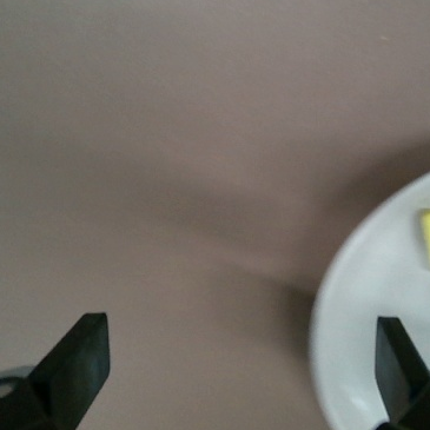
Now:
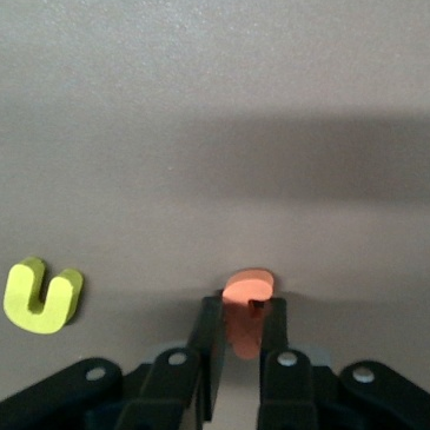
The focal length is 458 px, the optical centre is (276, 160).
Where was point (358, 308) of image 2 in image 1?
out of view
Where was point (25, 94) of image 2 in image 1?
out of view
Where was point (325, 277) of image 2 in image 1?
out of view
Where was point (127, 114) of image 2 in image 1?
out of view
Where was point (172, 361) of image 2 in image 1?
on the gripper
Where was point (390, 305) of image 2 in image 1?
out of view
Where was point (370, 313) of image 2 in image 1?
out of view
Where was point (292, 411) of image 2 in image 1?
on the gripper
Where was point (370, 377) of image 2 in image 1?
on the gripper
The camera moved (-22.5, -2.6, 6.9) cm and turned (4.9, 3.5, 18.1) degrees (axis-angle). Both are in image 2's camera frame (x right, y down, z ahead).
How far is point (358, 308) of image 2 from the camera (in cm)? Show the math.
In image 1: out of view, so can't triangulate
Estimated depth ≈ 16.3 cm
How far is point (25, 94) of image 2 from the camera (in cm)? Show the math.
In image 1: out of view, so can't triangulate
Estimated depth ≈ 15.5 cm
